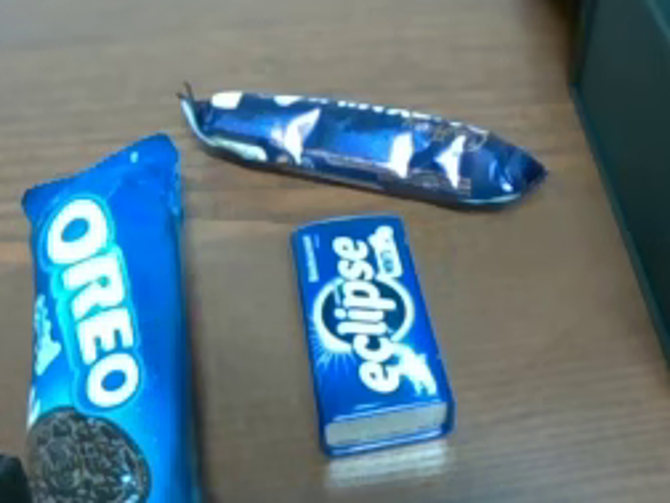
the glossy blue Oreo roll located at 107,419 distance from lens: 0.23 meters
distance camera to the crinkled blue foil bar located at 360,145: 0.33 meters
estimated depth of the small flat Eclipse pack located at 370,334: 0.26 meters
true distance the small flat Eclipse pack located at 370,334 to the crinkled blue foil bar located at 360,145: 0.09 meters
